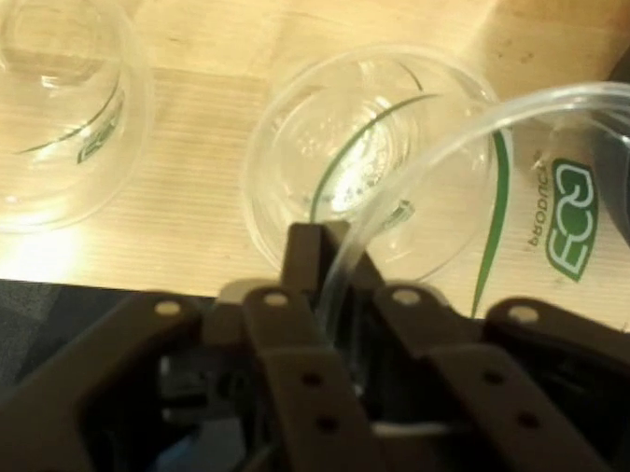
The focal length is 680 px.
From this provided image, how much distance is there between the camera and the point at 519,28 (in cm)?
33.9

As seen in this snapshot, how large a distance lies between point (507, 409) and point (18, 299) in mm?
1194

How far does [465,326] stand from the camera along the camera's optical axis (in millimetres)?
125

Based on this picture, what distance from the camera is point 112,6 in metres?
0.302

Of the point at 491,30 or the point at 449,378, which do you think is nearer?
the point at 449,378

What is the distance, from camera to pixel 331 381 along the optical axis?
97 millimetres

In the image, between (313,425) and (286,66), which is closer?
(313,425)

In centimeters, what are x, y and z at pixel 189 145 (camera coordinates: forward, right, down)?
(33.4, -6.2, -4.5)

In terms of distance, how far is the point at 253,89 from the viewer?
32.9 centimetres

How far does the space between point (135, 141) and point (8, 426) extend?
0.842ft

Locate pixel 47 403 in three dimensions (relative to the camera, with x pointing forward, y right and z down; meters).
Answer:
(0.093, -0.038, 0.024)

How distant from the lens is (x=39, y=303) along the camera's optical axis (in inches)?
45.71

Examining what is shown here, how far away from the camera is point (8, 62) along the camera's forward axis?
304mm

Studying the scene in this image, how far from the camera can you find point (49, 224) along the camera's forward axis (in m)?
0.339

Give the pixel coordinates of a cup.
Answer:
(573, 212)

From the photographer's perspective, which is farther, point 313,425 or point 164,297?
point 164,297

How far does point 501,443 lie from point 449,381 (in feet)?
0.046

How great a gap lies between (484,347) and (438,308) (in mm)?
24
